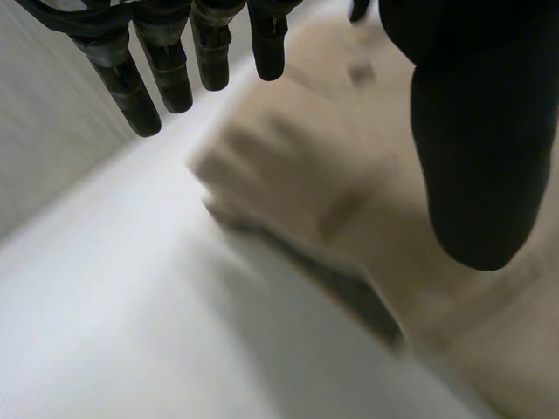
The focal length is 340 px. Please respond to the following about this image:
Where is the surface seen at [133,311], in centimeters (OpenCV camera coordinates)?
(-11.1, 7.4, 25.6)

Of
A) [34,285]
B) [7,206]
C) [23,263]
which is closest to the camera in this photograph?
[34,285]

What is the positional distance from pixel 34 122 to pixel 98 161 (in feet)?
0.342

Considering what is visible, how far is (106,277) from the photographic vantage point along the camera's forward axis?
0.309 meters

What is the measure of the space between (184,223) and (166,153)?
21.6cm

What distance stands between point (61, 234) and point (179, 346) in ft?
1.071

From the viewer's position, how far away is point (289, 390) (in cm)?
19.4

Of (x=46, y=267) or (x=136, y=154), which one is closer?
(x=46, y=267)

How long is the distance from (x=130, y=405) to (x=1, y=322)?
9.30 inches

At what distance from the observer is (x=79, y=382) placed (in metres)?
0.226

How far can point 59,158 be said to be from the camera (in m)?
0.553

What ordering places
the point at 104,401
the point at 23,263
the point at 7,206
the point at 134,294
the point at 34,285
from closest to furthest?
1. the point at 104,401
2. the point at 134,294
3. the point at 34,285
4. the point at 23,263
5. the point at 7,206

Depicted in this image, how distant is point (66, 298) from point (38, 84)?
37.7 centimetres

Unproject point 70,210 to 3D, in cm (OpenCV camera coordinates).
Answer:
(-31.7, -0.2, 51.3)

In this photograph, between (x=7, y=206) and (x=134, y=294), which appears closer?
(x=134, y=294)

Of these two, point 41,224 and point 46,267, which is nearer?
point 46,267

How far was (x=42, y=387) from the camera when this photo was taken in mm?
238

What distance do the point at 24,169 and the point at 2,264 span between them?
0.487ft

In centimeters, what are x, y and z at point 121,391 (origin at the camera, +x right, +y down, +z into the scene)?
(-9.6, 10.9, 20.6)

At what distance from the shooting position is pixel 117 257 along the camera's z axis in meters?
0.327

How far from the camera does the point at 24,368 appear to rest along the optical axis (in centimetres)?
26.3

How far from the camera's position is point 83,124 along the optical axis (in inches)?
22.09

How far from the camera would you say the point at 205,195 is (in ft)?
1.114
